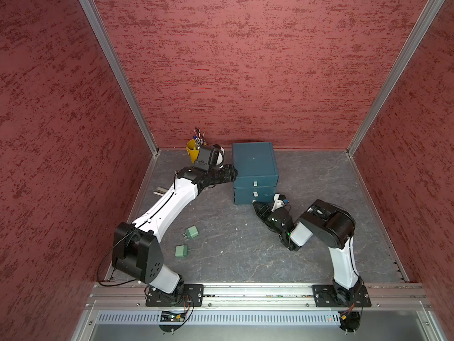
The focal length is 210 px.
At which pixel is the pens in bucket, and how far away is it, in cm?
(200, 140), 103.0 cm
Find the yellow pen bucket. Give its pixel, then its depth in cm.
(190, 144), 113.0 cm
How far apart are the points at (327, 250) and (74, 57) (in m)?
1.172
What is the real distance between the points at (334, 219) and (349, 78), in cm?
69.7
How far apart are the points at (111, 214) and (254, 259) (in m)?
0.637
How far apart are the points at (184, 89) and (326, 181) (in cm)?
85.6
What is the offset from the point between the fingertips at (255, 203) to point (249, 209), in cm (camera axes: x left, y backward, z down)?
2.6, -1.8, 3.0
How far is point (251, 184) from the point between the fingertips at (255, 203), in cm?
15.0
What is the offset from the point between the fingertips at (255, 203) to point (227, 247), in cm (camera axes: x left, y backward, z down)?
12.2, 9.8, 16.8
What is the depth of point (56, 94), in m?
0.611
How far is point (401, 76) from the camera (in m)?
0.882
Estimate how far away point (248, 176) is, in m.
0.834
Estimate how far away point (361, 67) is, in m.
0.899
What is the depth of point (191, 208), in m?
0.989
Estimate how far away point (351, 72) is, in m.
0.913
